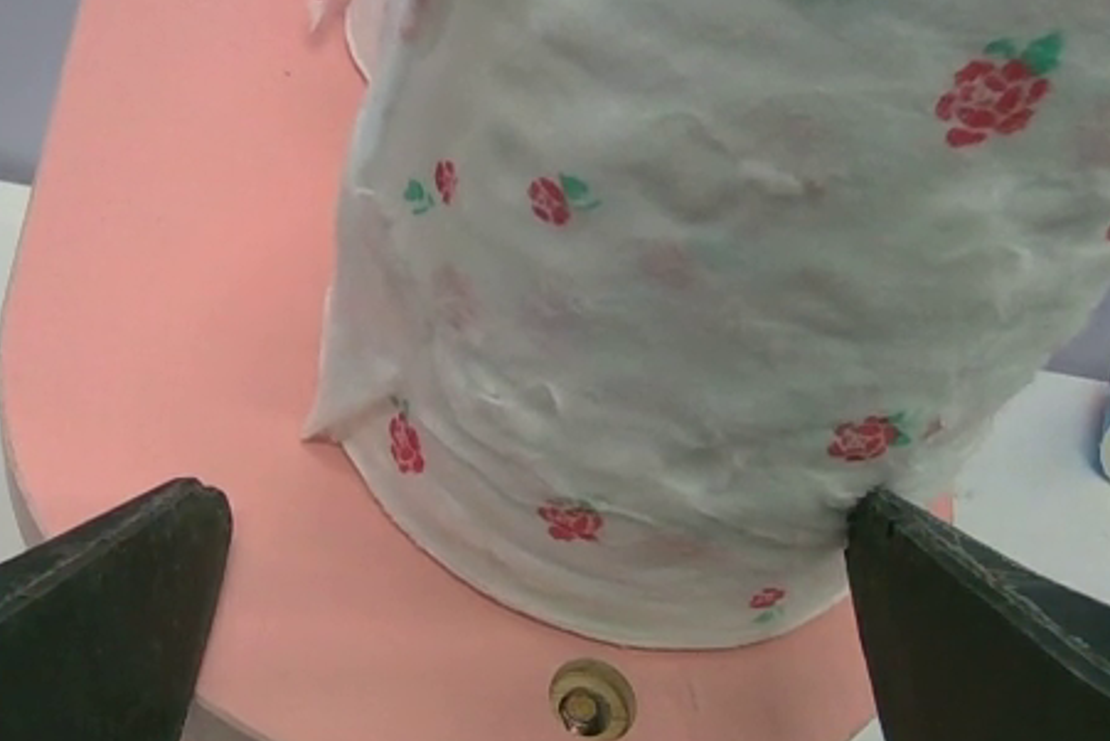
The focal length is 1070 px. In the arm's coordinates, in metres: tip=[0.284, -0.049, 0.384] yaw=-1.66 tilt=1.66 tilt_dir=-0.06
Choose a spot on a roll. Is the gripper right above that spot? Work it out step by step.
Roll: at (845, 43)
Where the gripper would land: (531, 509)
Offset right in the picture ≈ 0.007 m
Offset up in the picture ≈ -0.007 m, ignoring height (the point only appears above the landing spot because of the viewpoint)
Picture right, in the arm's axes = (cos(yaw), sin(yaw)) = (cos(-1.66), sin(-1.66)) = (-0.089, -0.996)
Picture up, in the arm's axes = (-sin(yaw), cos(yaw)) = (0.996, -0.089)
Move = offset right × picture right + offset up × picture up = 0.007 × (-0.089, -0.996) + (-0.007) × (0.996, -0.089) = (-0.008, -0.006) m
Target = tip + move = (0.284, -0.049) + (-0.008, -0.006) = (0.276, -0.055) m
Length of the move = √((-0.008)² + (-0.006)²) = 0.010 m
Lined up (within 0.02 m)? 0.010 < 0.02, so yes
